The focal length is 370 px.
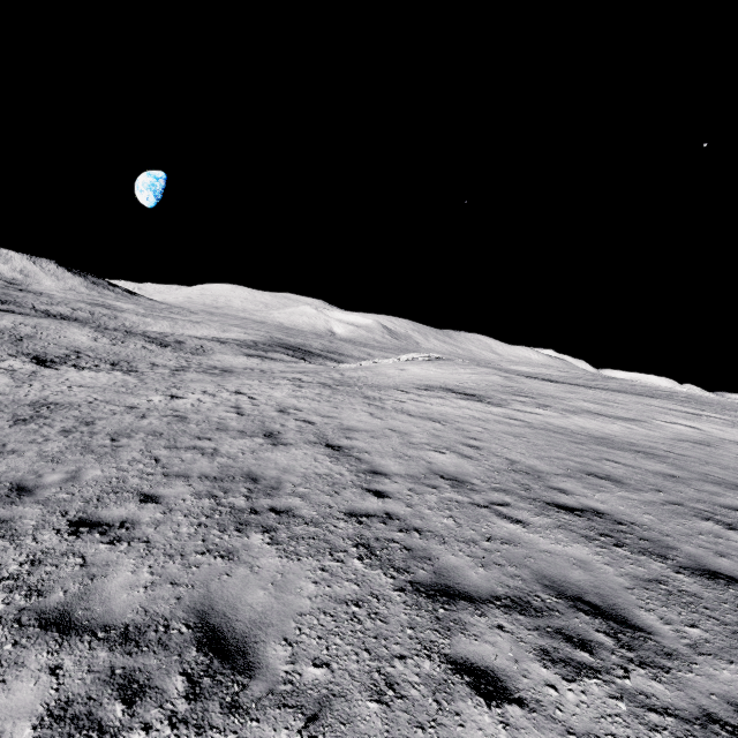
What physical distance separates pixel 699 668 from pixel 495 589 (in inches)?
75.6

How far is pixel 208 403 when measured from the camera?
16.5m

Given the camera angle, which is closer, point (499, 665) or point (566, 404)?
point (499, 665)

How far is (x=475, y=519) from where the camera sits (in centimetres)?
644

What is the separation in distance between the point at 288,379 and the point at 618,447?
2039cm

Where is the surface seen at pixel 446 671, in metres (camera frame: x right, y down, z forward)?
(0.71, 2.75, 3.35)

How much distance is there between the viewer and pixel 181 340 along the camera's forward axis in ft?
192

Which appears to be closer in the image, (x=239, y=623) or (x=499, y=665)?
(x=499, y=665)

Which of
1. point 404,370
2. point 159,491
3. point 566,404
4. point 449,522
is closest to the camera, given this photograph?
point 449,522

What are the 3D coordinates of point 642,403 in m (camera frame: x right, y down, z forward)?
(17.38, 2.16, 23.42)

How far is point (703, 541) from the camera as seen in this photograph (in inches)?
248

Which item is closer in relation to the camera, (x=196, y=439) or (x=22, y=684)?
(x=22, y=684)

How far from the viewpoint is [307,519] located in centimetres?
606

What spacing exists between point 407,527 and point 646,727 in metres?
3.44

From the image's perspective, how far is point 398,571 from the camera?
15.8 feet

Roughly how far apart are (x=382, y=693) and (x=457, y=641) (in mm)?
982

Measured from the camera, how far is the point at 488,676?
10.9 feet

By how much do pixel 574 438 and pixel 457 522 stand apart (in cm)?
948

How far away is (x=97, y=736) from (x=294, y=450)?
7233 millimetres

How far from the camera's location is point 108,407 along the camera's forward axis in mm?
14797

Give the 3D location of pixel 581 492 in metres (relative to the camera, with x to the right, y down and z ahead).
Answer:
(4.68, 2.72, 8.11)

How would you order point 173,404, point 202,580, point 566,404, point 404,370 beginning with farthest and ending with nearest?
point 404,370 → point 566,404 → point 173,404 → point 202,580

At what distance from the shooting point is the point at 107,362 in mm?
33812
